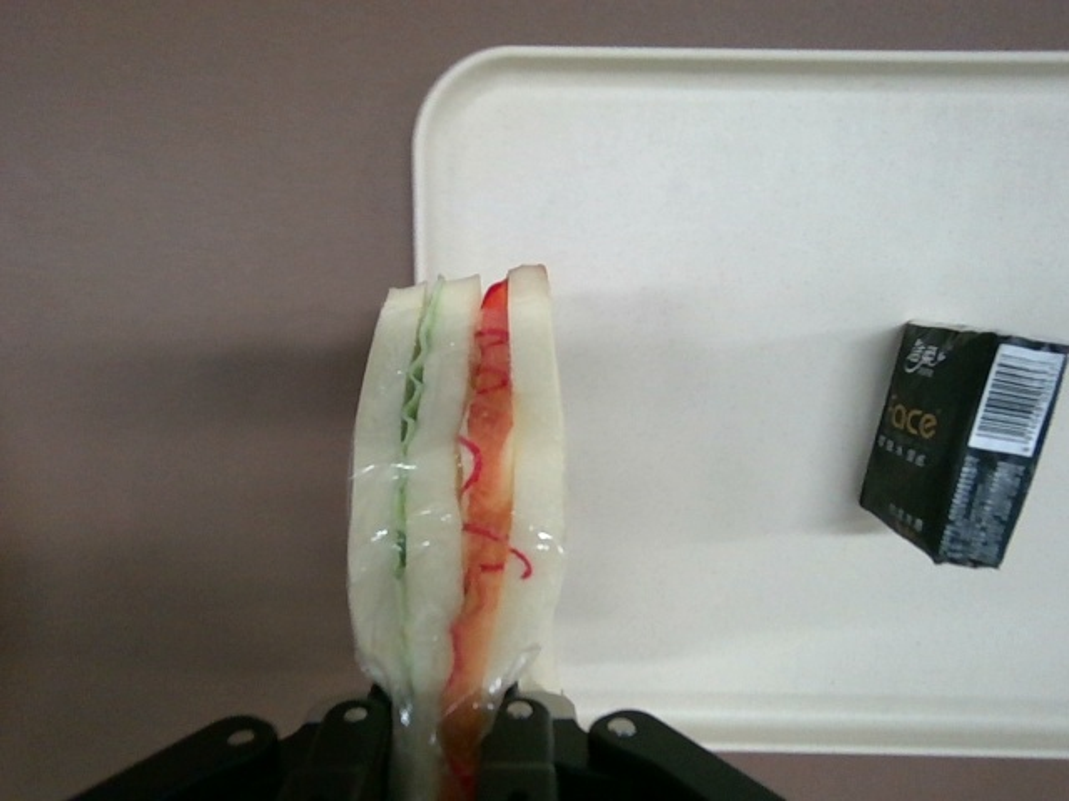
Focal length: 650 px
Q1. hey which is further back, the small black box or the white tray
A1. white tray

